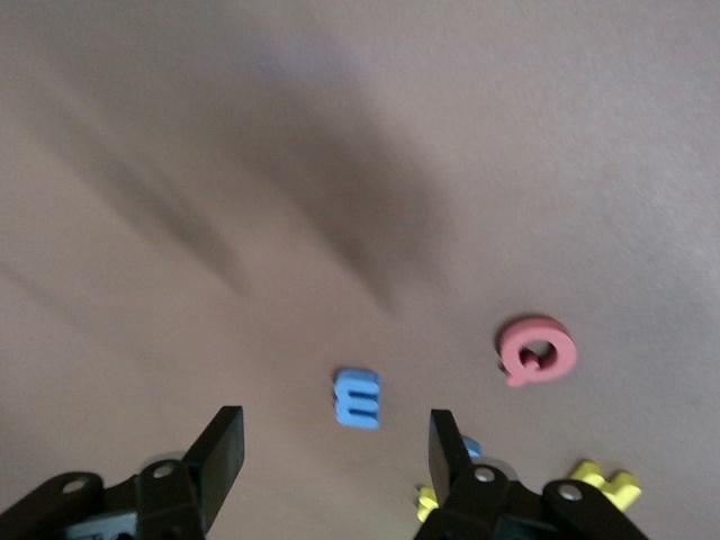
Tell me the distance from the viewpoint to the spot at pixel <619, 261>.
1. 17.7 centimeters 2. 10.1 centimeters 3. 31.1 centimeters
1
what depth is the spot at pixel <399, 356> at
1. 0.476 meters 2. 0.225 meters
2
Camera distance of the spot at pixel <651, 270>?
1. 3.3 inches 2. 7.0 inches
2
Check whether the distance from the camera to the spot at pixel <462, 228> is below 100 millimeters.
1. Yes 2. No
2
